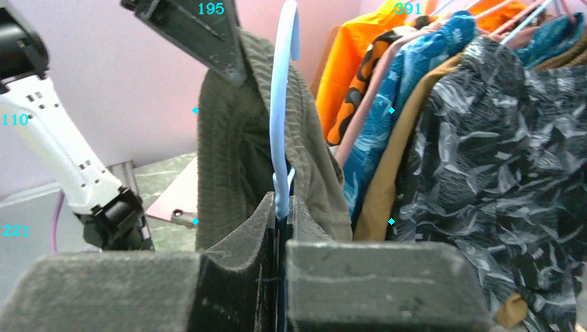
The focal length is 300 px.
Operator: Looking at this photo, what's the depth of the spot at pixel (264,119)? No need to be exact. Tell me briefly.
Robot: 26 cm.
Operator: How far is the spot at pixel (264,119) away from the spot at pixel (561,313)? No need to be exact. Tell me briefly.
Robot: Roughly 53 cm.
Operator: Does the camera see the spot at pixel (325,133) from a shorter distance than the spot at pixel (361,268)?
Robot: No
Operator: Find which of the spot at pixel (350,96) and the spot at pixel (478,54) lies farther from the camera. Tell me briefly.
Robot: The spot at pixel (350,96) is farther.
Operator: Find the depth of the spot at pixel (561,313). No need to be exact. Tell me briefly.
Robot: 44 cm.
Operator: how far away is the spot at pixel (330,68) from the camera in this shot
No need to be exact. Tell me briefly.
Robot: Its depth is about 49 cm.
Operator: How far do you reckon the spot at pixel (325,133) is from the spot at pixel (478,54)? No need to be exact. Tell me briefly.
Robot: I'd say 25 cm.
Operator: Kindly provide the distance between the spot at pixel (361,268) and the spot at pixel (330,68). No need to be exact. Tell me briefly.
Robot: I get 49 cm.
